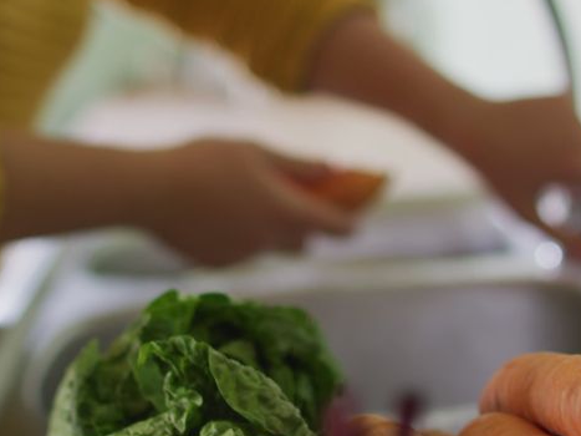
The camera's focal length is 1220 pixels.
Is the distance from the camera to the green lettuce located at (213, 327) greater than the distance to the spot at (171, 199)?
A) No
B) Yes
A) No
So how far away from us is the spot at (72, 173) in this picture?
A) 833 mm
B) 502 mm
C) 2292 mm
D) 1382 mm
A) 833 mm
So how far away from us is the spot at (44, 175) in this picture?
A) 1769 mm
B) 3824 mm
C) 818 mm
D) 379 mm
C) 818 mm
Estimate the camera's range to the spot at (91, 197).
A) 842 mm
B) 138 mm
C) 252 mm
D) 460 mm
A) 842 mm
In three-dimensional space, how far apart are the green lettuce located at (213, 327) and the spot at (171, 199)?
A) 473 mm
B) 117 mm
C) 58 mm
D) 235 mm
D) 235 mm
